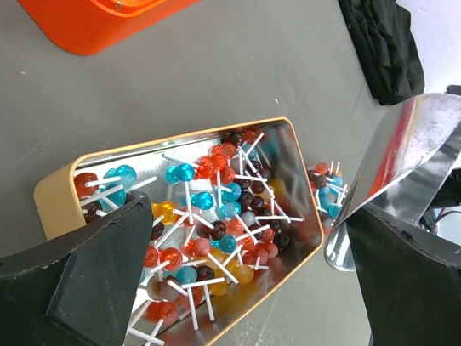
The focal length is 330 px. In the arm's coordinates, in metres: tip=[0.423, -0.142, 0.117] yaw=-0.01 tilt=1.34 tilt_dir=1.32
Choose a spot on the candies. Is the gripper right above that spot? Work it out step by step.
Candies: at (231, 209)
Where the gripper would land: (139, 230)
Offset right in the picture ≈ 0.072 m
Offset up in the picture ≈ 0.024 m
Picture right, in the arm's axes = (cos(yaw), sin(yaw)) = (cos(-0.01), sin(-0.01)) = (1.000, -0.010)
Picture up, in the arm's axes = (-sin(yaw), cos(yaw)) = (0.010, 1.000)
Move = offset right × picture right + offset up × picture up = 0.072 × (1.000, -0.010) + 0.024 × (0.010, 1.000) = (0.072, 0.023) m
Target = tip + move = (0.423, -0.142) + (0.072, 0.023) = (0.495, -0.119) m
Distance to move = √(0.072² + 0.023²) = 0.076 m
Lined up (within 0.02 m)? 0.076 ≥ 0.02, so no
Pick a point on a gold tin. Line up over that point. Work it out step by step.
Gold tin: at (54, 190)
Where the gripper would land: (139, 230)
Offset right in the picture ≈ -0.063 m
Offset up in the picture ≈ 0.006 m
Picture right, in the arm's axes = (cos(yaw), sin(yaw)) = (cos(-0.01), sin(-0.01)) = (1.000, -0.010)
Picture up, in the arm's axes = (-sin(yaw), cos(yaw)) = (0.010, 1.000)
Move = offset right × picture right + offset up × picture up = -0.063 × (1.000, -0.010) + 0.006 × (0.010, 1.000) = (-0.063, 0.007) m
Target = tip + move = (0.423, -0.142) + (-0.063, 0.007) = (0.360, -0.135) m
Distance to move = √((-0.063)² + 0.007²) = 0.063 m
Lined up before moving (within 0.02 m)? 0.063 ≥ 0.02, so no
